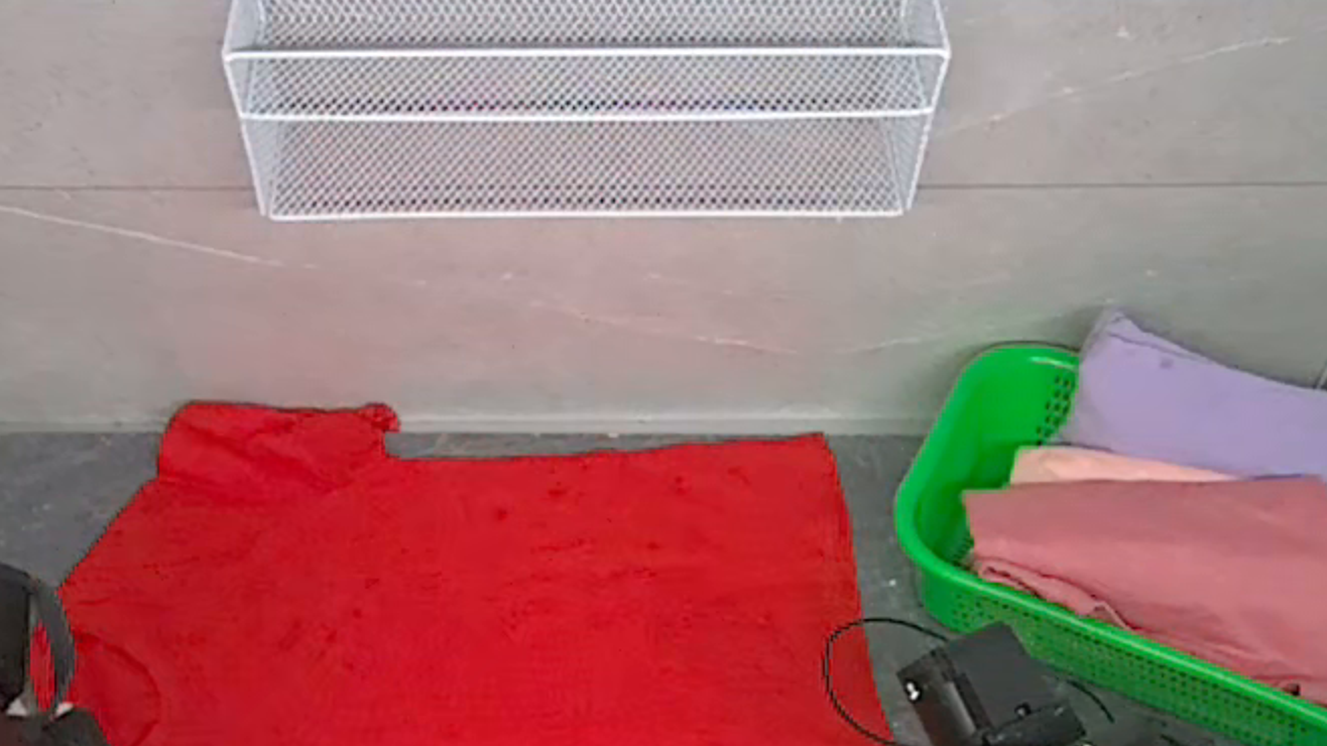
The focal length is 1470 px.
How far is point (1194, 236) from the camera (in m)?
1.11
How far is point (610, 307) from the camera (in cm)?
116.8
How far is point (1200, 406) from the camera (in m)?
1.09
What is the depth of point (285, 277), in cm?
115.0
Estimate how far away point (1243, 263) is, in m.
1.13
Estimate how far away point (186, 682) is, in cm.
107.2
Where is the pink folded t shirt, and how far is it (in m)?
(1255, 583), 1.014 m
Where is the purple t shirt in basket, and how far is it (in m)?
(1144, 396), 1.086 m
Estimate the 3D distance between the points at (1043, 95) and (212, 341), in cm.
65.1
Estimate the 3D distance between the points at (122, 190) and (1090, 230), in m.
0.72
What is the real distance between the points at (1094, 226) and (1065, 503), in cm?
21.5
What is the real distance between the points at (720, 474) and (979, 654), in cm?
47.6
